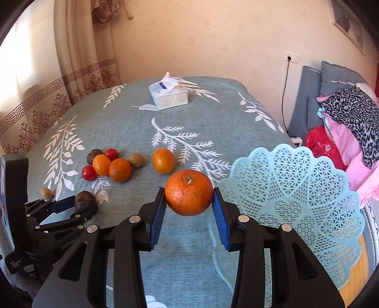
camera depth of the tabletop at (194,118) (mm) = 348
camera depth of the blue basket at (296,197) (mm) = 170
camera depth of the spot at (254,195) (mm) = 181
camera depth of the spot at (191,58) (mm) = 968
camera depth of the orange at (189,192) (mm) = 102
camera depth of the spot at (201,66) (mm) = 1015
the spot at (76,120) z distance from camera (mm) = 407
